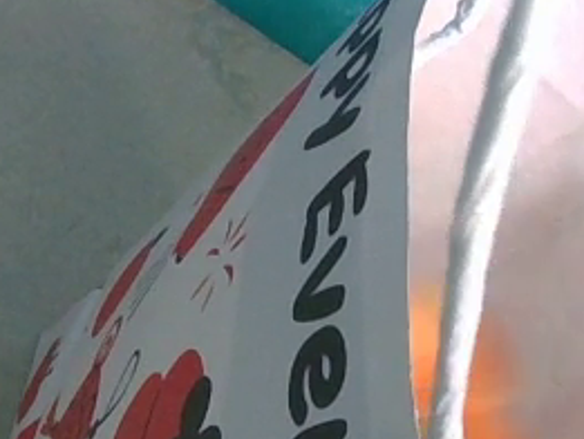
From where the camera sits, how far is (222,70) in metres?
0.504

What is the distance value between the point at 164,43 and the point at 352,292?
0.382 meters

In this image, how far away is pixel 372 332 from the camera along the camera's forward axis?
0.389 ft

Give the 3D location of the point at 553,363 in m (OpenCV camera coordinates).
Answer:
(0.074, 0.041, 0.242)

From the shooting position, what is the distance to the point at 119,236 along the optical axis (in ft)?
1.339

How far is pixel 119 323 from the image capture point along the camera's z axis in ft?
0.760

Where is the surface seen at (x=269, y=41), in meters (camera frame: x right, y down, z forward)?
(-0.013, -0.108, 0.541)

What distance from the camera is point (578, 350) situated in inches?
9.29

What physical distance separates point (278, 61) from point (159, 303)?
13.81 inches

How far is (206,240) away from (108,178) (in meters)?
0.235

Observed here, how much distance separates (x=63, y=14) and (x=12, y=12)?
0.027m

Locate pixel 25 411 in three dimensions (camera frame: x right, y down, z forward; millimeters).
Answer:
(-88, 64, 295)

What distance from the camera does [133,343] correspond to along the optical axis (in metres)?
0.212

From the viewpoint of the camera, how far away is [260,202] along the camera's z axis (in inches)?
6.91

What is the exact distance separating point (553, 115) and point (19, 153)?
0.260 meters

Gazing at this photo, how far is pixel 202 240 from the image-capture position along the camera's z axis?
20.0 centimetres

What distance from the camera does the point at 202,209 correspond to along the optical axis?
0.696 ft

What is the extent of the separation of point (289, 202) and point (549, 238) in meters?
0.116
